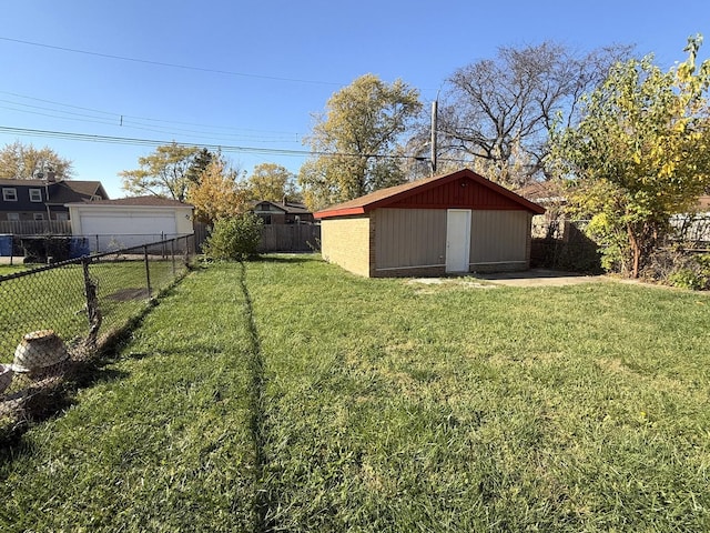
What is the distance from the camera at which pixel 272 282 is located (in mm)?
9094

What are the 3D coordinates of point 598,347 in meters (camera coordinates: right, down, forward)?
(2.90, 0.96, 4.34)

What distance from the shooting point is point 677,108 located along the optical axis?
7758mm

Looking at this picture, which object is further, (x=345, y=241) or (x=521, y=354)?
(x=345, y=241)

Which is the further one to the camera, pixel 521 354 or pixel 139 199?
pixel 139 199

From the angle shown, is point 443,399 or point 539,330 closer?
point 443,399

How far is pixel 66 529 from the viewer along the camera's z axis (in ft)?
5.95

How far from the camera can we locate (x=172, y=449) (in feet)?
7.88

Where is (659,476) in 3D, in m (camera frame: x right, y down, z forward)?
(1.82, 1.25, 2.18)

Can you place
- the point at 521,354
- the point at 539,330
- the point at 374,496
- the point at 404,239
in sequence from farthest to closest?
the point at 404,239, the point at 539,330, the point at 521,354, the point at 374,496

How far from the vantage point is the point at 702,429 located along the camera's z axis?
2643 millimetres

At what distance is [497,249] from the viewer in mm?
11406

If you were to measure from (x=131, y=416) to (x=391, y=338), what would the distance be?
2890 mm

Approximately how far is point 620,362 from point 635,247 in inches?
288

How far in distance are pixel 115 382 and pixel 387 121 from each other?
1007 inches

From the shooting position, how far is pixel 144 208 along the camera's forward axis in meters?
18.8

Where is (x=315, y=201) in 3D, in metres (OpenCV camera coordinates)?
(-2.86, -4.72, 26.52)

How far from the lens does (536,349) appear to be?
14.0ft

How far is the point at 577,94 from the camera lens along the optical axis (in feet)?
80.4

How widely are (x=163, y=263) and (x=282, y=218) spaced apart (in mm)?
22617

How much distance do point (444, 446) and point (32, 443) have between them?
276 centimetres

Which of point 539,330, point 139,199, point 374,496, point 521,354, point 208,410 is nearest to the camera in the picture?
point 374,496

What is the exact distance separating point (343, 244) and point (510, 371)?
29.9 ft
